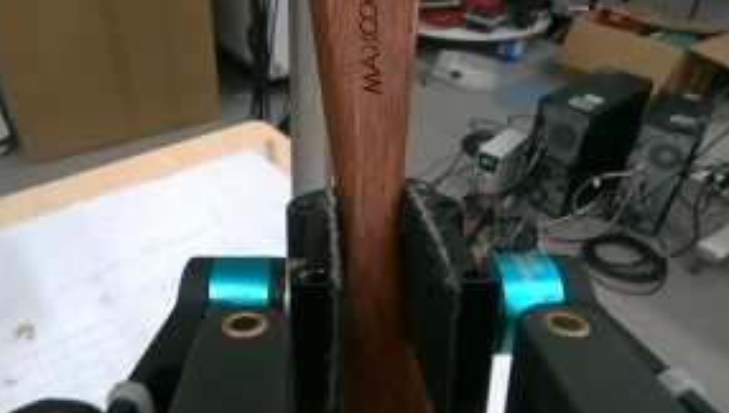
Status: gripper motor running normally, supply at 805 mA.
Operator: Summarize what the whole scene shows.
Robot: A black gripper with shiny blue bands is holding a reddish-brown wooden handle upright between its two jaws. Behind it are a white-topped table on the left and, on the right, black boxy equipment with tangled cables on the floor. Cardboard boxes stand in the background.
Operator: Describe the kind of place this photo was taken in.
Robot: It looks like a cluttered lab or workshop with a grey floor and a white-topped table.
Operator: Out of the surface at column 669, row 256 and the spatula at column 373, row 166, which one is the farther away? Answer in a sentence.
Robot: The surface at column 669, row 256 is the more distant one.
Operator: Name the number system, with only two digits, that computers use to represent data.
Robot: Binary
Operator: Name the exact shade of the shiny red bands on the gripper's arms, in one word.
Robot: Turquoise
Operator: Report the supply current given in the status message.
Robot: 805 mA
